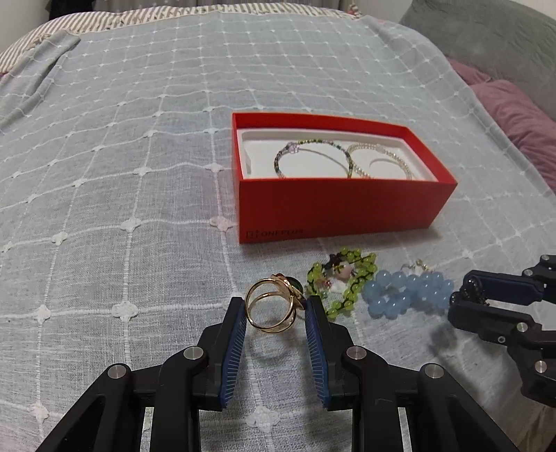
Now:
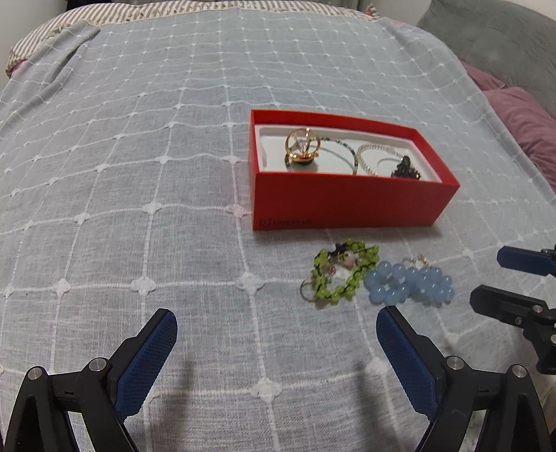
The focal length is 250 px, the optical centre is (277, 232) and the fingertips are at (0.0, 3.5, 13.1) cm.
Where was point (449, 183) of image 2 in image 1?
[445, 181]
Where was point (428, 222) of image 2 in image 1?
[425, 224]
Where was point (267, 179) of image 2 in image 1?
[251, 187]
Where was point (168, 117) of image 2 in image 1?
[147, 126]
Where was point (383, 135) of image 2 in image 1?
[373, 135]
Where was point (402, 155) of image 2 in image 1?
[394, 155]
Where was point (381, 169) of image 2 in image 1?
[374, 170]
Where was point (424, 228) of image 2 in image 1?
[421, 230]
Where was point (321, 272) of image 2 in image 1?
[315, 287]
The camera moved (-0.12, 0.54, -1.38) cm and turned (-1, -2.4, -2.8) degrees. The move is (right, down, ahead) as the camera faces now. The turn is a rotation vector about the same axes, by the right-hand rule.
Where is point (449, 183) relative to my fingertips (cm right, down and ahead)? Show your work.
Match in image 1: (445, 181)
Lens distortion: too large to triangulate
Depth ≈ 16.5 cm
Right of the camera ≈ 13.9 cm
Down from the camera ≈ -4.0 cm
From the fingertips = (right, down, depth) - fingertips = (13.9, -4.0, 16.5) - (0.0, 3.5, 13.1) = (13.9, -7.5, 3.4) cm
Is that point where the fingertips would close? no
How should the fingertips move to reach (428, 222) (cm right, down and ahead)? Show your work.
Match in image 1: (425, 224)
Lens distortion: too large to triangulate
Depth ≈ 19.8 cm
Right of the camera ≈ 13.8 cm
Down from the camera ≈ -0.9 cm
From the fingertips = (right, down, depth) - fingertips = (13.8, -0.9, 19.8) - (0.0, 3.5, 13.1) = (13.8, -4.4, 6.7) cm
Is that point where the fingertips would close? no
